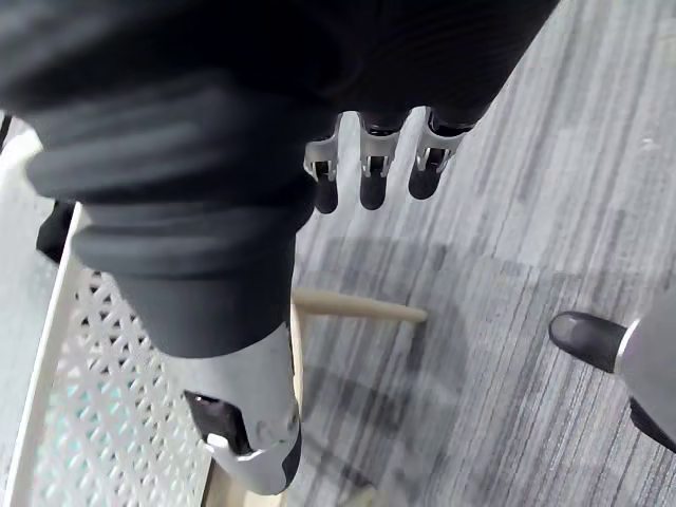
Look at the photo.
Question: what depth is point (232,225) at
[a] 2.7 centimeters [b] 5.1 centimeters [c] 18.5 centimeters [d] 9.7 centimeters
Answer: [b] 5.1 centimeters

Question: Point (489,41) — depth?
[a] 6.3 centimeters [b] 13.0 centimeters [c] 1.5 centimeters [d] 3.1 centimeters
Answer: [a] 6.3 centimeters

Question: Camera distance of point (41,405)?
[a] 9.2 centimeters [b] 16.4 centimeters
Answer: [b] 16.4 centimeters

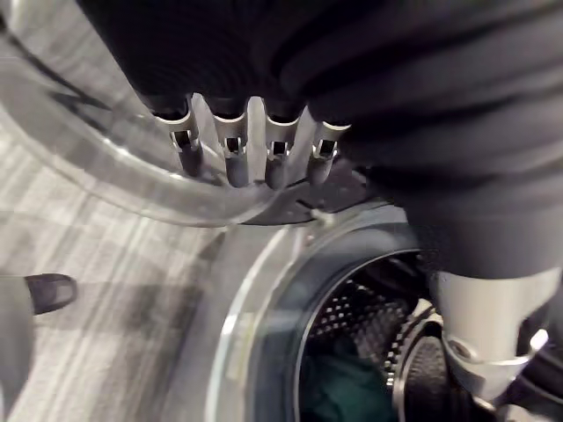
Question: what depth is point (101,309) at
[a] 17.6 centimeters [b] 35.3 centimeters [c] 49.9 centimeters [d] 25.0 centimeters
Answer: [c] 49.9 centimeters

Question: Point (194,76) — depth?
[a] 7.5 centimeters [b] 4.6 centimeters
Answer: [a] 7.5 centimeters

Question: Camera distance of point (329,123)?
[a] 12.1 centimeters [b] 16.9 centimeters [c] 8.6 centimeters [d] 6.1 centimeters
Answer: [c] 8.6 centimeters

